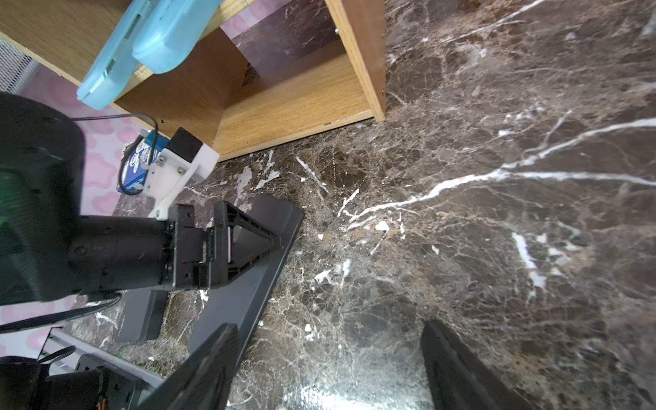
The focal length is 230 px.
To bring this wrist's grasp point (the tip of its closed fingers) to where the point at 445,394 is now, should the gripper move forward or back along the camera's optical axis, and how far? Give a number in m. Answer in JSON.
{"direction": "back", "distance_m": 0.021}

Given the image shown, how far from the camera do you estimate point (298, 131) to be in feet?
1.05

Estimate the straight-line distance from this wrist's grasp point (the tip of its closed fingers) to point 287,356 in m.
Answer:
0.17

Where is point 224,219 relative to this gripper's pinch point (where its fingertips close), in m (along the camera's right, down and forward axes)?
(-0.084, -0.040, 0.095)

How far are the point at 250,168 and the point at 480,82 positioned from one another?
323 millimetres

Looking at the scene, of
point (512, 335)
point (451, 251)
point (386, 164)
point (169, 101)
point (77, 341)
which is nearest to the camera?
point (512, 335)

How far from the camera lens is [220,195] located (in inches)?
15.49

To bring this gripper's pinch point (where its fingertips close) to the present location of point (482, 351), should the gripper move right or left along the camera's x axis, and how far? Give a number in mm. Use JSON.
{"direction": "right", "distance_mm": 115}

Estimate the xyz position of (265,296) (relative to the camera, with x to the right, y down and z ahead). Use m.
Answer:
(-0.068, 0.098, 0.266)

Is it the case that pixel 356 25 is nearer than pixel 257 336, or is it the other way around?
pixel 356 25

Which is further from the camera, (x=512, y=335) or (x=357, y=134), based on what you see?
(x=357, y=134)

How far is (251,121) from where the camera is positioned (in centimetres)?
38.8

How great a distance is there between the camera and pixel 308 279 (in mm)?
256

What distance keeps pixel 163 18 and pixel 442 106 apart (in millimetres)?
265

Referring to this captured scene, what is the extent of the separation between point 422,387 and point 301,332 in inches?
4.63

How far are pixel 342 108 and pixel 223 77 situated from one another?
0.988 feet

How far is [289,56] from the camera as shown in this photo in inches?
17.52

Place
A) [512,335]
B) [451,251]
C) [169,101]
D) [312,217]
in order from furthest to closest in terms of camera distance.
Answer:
[169,101] > [312,217] > [451,251] > [512,335]

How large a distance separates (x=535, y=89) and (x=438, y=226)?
5.92 inches

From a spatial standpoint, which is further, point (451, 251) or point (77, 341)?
point (77, 341)

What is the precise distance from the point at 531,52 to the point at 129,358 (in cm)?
63.9

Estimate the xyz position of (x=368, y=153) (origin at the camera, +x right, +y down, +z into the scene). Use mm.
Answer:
(53, -59, 277)

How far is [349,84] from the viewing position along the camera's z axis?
304mm

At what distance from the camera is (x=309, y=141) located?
1.099 feet

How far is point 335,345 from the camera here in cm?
21.8

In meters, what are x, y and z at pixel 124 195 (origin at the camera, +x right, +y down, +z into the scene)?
(-0.522, -0.024, 0.596)

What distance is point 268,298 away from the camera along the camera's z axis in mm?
269
